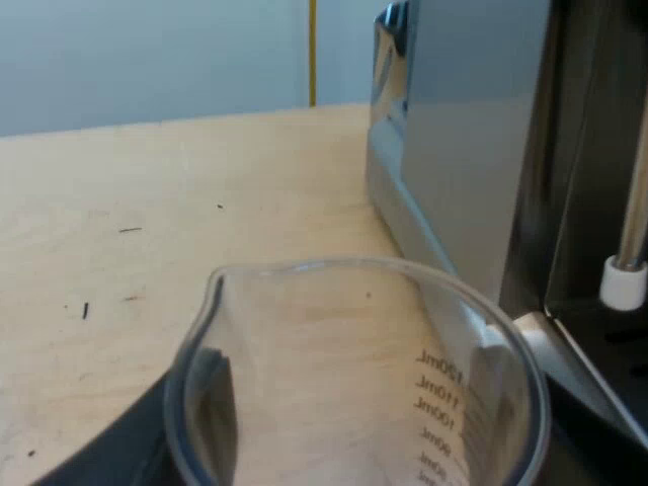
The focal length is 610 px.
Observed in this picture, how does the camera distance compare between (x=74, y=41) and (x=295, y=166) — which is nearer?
(x=295, y=166)

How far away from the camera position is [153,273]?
0.33 m

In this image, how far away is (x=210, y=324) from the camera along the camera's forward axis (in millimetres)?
104

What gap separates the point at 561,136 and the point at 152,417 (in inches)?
6.00

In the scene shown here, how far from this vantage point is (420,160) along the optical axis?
0.940 feet

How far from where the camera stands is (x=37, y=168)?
0.42 meters

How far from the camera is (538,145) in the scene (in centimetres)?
19.3

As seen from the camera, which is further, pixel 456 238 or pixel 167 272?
pixel 167 272

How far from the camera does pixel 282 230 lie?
365mm

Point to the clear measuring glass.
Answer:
(349, 334)

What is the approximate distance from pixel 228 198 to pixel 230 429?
0.948 feet

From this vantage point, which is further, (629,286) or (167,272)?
(167,272)

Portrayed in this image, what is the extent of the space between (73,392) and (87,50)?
2.277ft

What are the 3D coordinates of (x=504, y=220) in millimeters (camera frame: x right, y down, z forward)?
(60, -13, 213)

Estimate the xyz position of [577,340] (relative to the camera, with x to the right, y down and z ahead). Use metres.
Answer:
(0.087, 0.029, 0.219)

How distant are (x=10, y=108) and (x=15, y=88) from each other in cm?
3.1

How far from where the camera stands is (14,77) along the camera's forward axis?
2.727 ft

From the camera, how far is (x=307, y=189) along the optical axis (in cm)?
40.0
